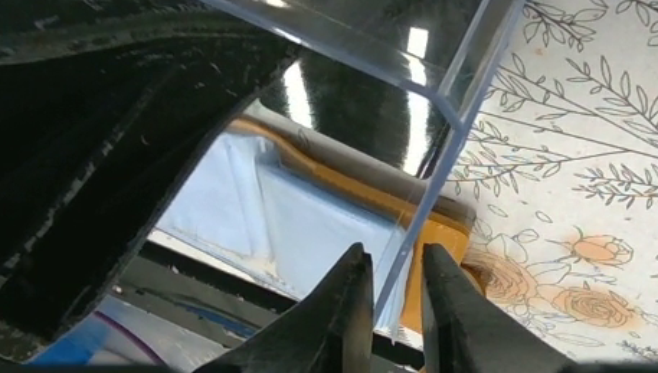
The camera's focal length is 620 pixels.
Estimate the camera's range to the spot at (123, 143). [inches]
The depth is 4.5 inches.
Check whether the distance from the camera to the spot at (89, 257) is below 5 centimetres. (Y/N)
N
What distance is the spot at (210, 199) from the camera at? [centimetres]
Its depth is about 27.3 centimetres.
